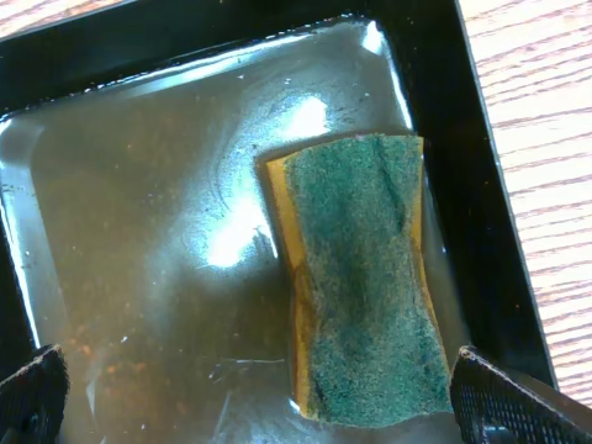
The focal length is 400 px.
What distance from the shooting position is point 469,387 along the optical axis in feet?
0.303

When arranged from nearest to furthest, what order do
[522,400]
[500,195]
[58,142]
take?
1. [522,400]
2. [500,195]
3. [58,142]

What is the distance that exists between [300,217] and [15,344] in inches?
4.86

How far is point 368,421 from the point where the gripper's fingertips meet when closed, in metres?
0.058

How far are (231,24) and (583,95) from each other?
0.459 feet

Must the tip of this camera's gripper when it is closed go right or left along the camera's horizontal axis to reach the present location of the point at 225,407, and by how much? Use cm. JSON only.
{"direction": "left", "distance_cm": 2.0}

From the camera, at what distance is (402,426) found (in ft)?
0.533

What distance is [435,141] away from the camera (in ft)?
0.492

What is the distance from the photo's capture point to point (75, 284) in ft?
0.518

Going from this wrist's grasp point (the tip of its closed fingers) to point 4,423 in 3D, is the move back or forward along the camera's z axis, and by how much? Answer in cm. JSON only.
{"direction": "back", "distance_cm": 2.6}

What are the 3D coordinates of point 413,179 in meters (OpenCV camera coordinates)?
(0.038, -0.014, 0.136)

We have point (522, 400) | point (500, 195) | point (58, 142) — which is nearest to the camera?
point (522, 400)

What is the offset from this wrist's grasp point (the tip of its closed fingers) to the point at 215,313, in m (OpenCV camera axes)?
(-0.024, 0.003, 0.066)

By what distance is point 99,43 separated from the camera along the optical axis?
0.441 feet

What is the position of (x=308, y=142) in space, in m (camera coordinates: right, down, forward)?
(0.005, -0.032, 0.160)

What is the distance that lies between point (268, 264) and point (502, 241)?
0.082 m

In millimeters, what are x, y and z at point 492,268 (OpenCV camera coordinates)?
(64, 15, 137)

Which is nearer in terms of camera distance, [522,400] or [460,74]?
[522,400]

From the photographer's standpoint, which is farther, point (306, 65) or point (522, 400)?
point (306, 65)

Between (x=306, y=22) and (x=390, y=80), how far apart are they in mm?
40

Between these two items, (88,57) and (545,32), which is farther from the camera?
(545,32)

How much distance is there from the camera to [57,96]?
0.155 m

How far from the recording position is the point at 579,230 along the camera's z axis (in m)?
0.166

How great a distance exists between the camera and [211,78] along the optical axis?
15.9 centimetres

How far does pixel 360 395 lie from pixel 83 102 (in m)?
0.153

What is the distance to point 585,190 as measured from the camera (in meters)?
0.166
